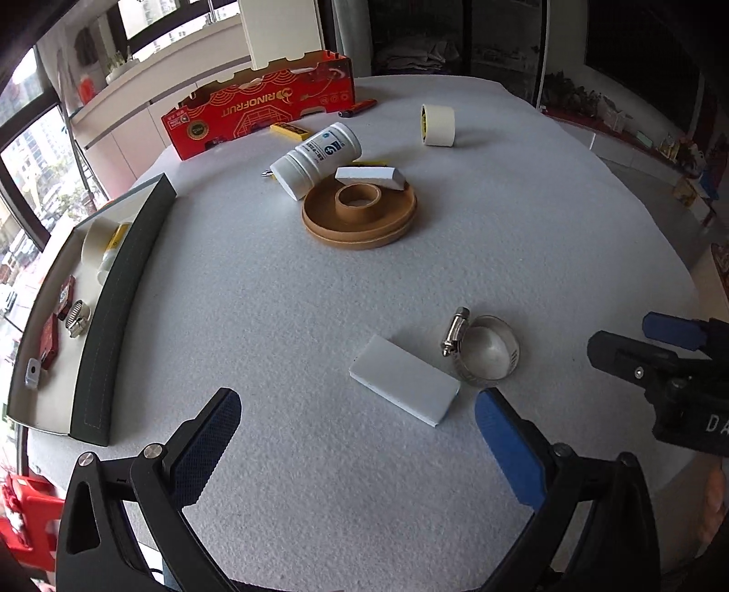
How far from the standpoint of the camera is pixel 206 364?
14.9 centimetres

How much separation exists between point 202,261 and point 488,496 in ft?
0.800

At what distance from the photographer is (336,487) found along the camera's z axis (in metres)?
0.110

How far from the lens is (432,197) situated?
0.680ft

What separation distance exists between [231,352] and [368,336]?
81mm

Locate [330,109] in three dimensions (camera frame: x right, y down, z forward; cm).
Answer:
(-4.1, -30.4, 34.3)

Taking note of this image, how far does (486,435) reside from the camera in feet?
0.310

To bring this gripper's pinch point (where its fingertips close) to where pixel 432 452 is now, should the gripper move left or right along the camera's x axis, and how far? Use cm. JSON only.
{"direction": "right", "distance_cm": 3.5}

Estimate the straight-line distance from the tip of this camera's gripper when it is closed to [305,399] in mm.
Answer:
28

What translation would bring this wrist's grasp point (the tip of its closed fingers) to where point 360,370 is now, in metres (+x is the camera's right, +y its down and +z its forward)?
(0.002, -0.007, -0.001)

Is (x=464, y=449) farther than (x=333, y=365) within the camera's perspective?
No

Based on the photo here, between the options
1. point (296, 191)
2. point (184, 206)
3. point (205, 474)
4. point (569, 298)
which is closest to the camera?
point (205, 474)

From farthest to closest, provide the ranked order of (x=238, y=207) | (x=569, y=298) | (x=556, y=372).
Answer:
(x=238, y=207), (x=569, y=298), (x=556, y=372)

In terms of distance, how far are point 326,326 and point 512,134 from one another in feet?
1.178

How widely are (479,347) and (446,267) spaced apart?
0.057m

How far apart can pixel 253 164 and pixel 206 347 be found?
22.8 cm

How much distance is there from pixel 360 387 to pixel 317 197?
0.474ft

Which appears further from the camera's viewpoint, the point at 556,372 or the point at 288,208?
the point at 288,208

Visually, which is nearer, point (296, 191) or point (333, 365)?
point (333, 365)

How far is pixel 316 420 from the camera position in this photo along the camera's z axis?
12.8cm

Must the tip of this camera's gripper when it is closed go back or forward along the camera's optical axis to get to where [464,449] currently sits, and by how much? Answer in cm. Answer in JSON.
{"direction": "back", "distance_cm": 1.8}

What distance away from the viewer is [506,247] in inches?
6.85

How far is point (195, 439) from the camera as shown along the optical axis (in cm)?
7.0

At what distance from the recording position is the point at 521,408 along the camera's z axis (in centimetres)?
11.9

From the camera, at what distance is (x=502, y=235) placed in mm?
180

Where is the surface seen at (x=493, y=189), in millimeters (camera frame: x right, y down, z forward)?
(120, -108, 210)

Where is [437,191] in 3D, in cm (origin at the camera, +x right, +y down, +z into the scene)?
(6.6, -9.9, 21.1)
